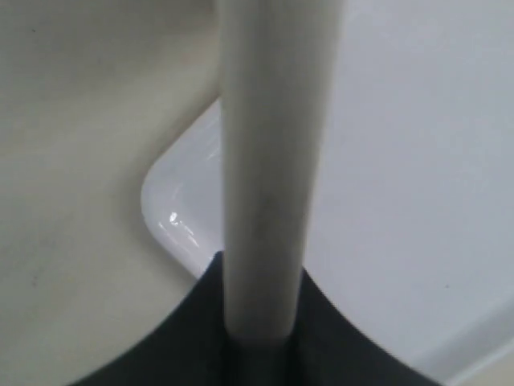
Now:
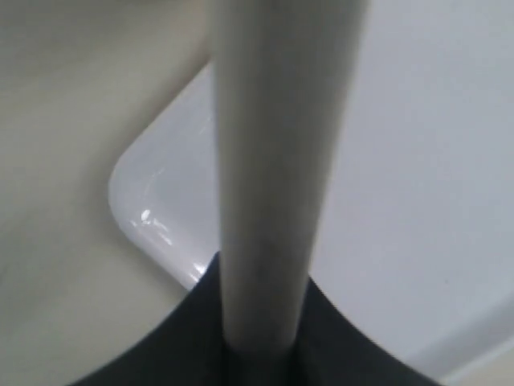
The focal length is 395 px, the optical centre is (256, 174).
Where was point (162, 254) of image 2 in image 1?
[186, 254]
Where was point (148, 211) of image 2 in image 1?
[175, 214]
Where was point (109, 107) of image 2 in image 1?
[145, 122]
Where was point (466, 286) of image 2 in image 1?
[465, 290]
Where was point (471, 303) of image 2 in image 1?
[471, 307]
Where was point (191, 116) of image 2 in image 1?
[215, 130]
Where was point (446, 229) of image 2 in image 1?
[444, 235]
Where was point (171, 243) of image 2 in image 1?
[194, 244]
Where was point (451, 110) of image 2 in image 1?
[446, 127]
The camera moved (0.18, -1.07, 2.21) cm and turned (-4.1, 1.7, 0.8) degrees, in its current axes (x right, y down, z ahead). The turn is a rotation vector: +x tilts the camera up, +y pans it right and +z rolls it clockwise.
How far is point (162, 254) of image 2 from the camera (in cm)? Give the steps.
Match in image 1: (186, 254)
Lens distortion: small
With the camera's turn undone = (186, 254) rotated by (4.1, -1.7, -0.8) degrees = (176, 226)
Shift in y = 226 - 254 = -28 px
Pixels from centre = 226 - 174 = 52 px
Depth = (focal length * move down - pixels from centre * move ahead) / shift = (395 * (-1.07) - 52 * 2.21) / (-28) = (-422.65 - 114.92) / (-28) = -537.57 / (-28) = 19.2 cm
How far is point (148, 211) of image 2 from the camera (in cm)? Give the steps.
Match in image 1: (175, 214)
Lens distortion: small
With the camera's turn undone = (175, 214) rotated by (4.1, -1.7, -0.8) degrees = (163, 187)
Shift in y = 187 - 211 = -24 px
Pixels from centre = 187 - 174 = 13 px
Depth = (focal length * move down - pixels from centre * move ahead) / shift = (395 * (-1.07) - 13 * 2.21) / (-24) = (-422.65 - 28.73) / (-24) = -451.38 / (-24) = 18.8 cm
